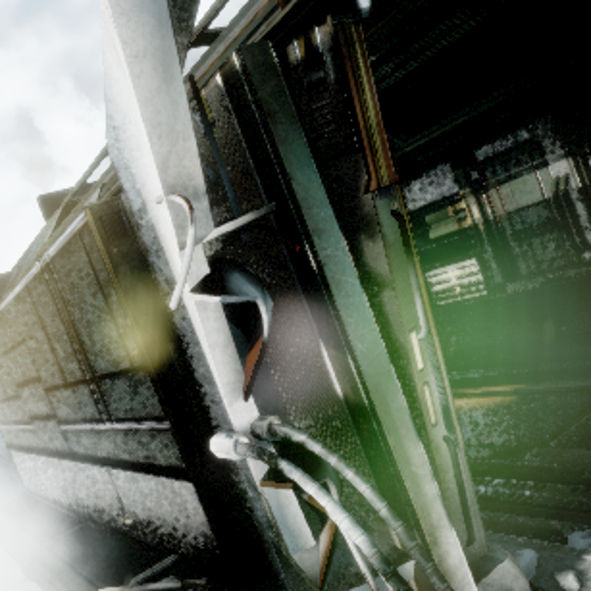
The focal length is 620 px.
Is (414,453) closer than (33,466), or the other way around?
(414,453)

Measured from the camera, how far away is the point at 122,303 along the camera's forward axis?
3.75 m

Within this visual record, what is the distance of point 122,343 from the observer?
3959 millimetres

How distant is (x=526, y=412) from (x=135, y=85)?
6151 millimetres

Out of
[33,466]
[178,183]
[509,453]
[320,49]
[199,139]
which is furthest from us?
[33,466]

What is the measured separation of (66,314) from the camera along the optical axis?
184 inches

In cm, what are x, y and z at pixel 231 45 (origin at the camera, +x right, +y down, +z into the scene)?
(-32, -118, 300)

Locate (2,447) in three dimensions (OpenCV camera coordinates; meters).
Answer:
(-7.48, 3.87, 14.60)

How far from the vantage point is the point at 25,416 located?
24.1ft

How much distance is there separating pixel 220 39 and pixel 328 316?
1734 millimetres

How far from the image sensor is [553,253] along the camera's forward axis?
10962 mm

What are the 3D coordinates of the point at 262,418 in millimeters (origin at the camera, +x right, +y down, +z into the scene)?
(-131, 460, 2267)

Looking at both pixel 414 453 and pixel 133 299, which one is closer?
pixel 414 453

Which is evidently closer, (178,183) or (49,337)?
(178,183)

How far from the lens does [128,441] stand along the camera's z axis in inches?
179

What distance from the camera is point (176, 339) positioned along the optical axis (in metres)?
3.91

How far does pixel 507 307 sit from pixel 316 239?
29.2ft

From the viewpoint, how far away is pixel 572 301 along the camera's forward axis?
366 inches

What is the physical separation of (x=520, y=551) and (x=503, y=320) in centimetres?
685

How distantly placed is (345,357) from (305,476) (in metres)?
0.66

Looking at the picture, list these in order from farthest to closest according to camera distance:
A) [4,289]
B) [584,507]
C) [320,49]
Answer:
[4,289], [584,507], [320,49]

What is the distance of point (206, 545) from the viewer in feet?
13.0

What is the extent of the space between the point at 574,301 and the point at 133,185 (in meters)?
8.14
